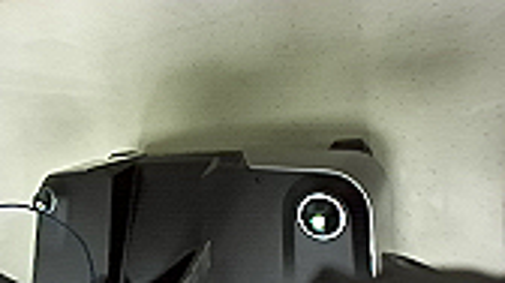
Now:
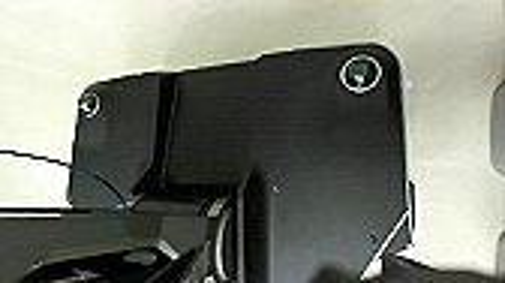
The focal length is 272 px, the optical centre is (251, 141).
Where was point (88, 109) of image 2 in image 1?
[46, 207]
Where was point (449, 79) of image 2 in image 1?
[451, 159]
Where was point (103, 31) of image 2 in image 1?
[82, 82]
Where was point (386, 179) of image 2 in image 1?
out of view
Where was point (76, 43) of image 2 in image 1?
[58, 93]
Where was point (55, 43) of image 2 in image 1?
[39, 92]
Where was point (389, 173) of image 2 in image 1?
out of view
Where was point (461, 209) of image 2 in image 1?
out of view
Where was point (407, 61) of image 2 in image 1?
[401, 133]
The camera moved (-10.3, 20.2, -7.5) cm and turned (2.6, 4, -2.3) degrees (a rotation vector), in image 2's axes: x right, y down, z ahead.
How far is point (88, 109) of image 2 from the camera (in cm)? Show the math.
In image 1: (46, 207)
Lens distortion: small
Without the rotation = (46, 207) rotated by (-2.6, -4, 2.3) degrees = (9, 215)
Parallax in y = 215 - 109 = 106 px
Pixels from centre = 215 - 141 = 74 px
Depth = (focal length * move down - pixels from centre * move ahead) / parallax = (272 * 20.2 - 74 * (-7.5)) / 106 = (5494.4 - (-555)) / 106 = 6049.4 / 106 = 57.1 cm
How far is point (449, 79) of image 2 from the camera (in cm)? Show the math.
In image 1: (451, 159)
Lens distortion: small
Without the rotation = (451, 159) rotated by (-2.6, -4, 2.3) degrees = (423, 178)
Parallax in y = 178 - 79 = 99 px
Pixels from centre = 178 - 141 = 37 px
Depth = (focal length * move down - pixels from centre * move ahead) / parallax = (272 * 20.2 - 37 * (-7.5)) / 99 = (5494.4 - (-277.5)) / 99 = 5771.9 / 99 = 58.3 cm
